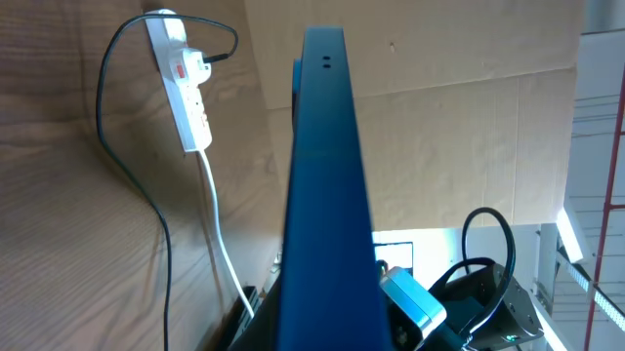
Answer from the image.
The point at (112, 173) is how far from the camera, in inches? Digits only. 14.3
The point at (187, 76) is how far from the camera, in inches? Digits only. 17.4
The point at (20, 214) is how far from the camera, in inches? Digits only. 10.4
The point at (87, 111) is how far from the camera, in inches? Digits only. 13.3
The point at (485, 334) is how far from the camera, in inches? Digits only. 9.4
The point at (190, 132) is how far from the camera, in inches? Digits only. 19.1
